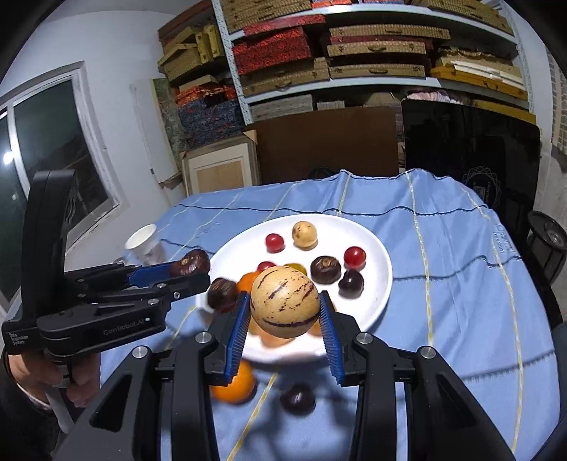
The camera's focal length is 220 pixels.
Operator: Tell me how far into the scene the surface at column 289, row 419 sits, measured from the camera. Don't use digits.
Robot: Sixteen centimetres
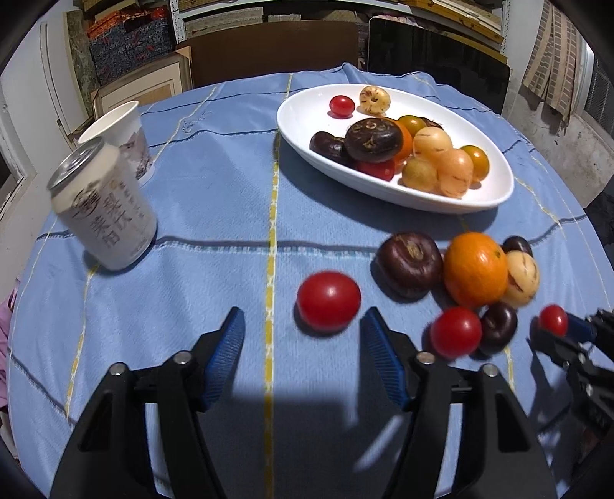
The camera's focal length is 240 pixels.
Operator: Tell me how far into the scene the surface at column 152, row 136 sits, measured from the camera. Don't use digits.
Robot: Twenty-seven centimetres
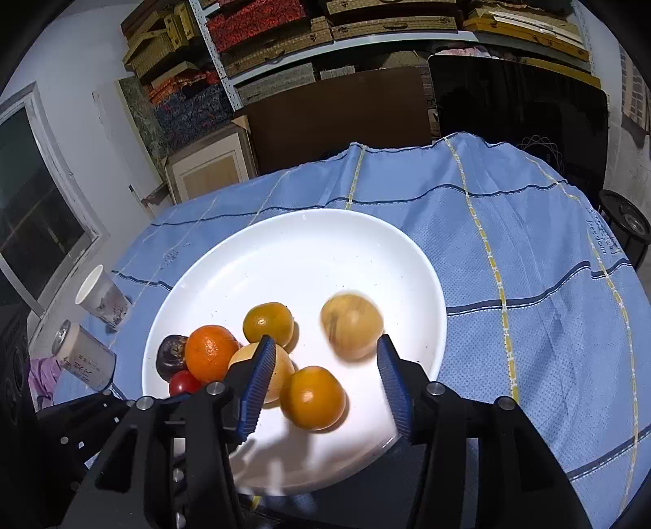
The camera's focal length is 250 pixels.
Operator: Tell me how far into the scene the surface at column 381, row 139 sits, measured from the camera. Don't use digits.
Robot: Ninety-seven centimetres
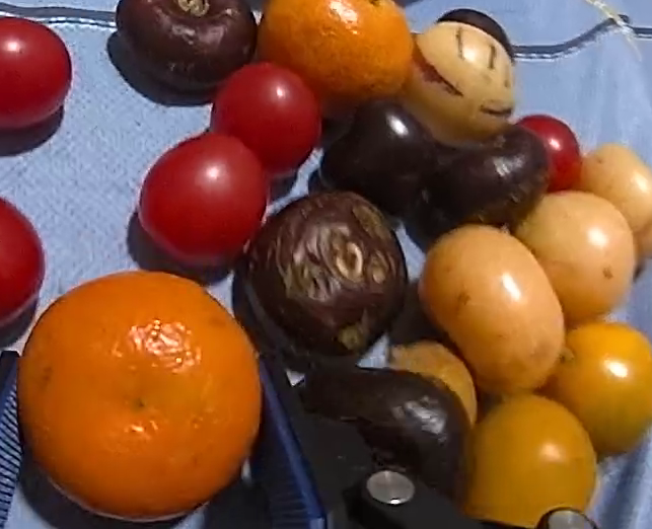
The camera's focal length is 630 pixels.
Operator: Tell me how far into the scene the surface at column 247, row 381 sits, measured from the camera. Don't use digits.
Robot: Eleven centimetres
